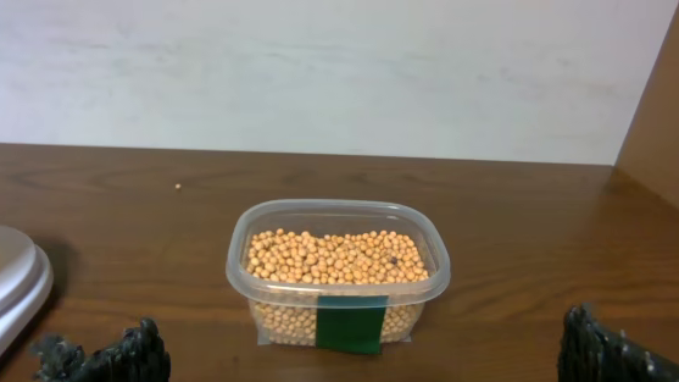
The side of the gripper that the white scale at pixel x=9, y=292 is on is the left.
Counting only the direction the gripper points, the white scale is ahead of the jaw tips by 0.154 m.
The fingertips would draw even with the green label after a forward move of 0.143 m.
